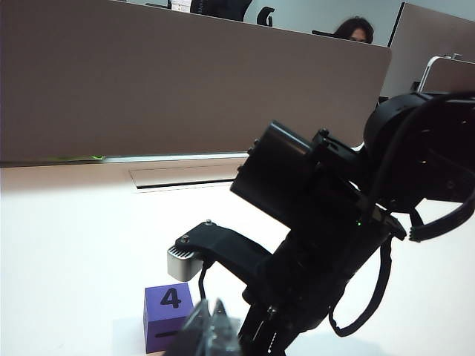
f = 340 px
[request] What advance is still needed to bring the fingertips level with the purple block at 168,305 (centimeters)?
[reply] 19.6 cm
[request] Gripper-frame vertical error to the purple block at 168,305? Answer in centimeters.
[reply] down 22.8 cm
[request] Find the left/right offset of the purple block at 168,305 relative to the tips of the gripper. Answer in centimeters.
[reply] left 7.6 cm
